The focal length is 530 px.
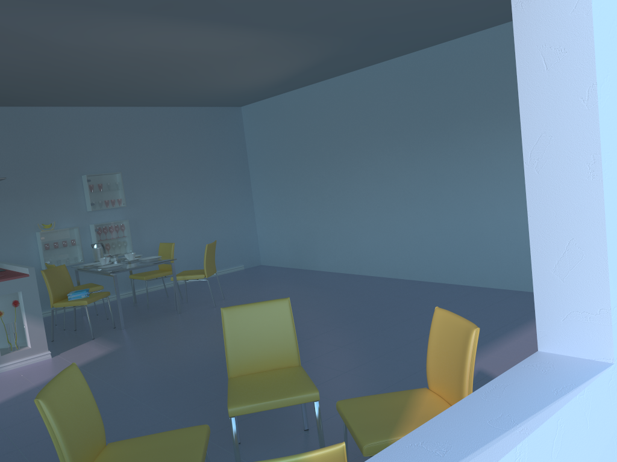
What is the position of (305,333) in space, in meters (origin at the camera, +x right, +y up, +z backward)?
(-0.02, -0.86, -4.45)

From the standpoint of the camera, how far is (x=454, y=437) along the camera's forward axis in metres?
1.10

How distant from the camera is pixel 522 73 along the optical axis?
4.71 feet

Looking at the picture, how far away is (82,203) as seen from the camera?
6.71 metres

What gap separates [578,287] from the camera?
1.41 meters

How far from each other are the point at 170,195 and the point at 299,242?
6.32ft

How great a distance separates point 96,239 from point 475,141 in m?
4.63

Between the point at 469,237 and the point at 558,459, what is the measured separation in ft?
14.4

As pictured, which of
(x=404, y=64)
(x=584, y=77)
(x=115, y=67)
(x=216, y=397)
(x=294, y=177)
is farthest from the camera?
(x=294, y=177)

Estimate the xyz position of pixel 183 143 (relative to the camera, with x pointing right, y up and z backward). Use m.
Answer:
(-1.79, 1.25, -7.63)

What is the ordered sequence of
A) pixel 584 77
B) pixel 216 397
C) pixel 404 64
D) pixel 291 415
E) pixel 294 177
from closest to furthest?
pixel 584 77
pixel 291 415
pixel 216 397
pixel 404 64
pixel 294 177

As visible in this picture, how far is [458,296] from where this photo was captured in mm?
5095

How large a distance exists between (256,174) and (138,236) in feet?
6.71

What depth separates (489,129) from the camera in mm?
5130

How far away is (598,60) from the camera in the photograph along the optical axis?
131 cm

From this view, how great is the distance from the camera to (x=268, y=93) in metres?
7.35

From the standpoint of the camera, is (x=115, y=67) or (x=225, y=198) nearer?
(x=115, y=67)

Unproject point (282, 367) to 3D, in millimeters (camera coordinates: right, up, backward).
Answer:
(-129, -674, -2629)

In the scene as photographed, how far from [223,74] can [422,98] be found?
216 cm

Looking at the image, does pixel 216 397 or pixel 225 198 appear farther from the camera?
pixel 225 198

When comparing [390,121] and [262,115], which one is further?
[262,115]

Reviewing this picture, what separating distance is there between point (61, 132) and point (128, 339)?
121 inches

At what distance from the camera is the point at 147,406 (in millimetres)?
3295
